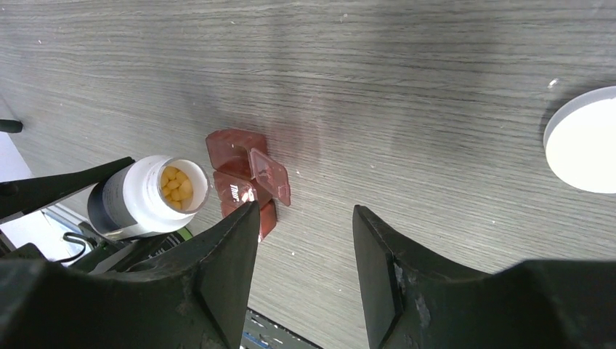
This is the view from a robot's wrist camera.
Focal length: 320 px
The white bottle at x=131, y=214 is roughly 0.046 m across.
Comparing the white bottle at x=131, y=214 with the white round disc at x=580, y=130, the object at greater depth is the white bottle.
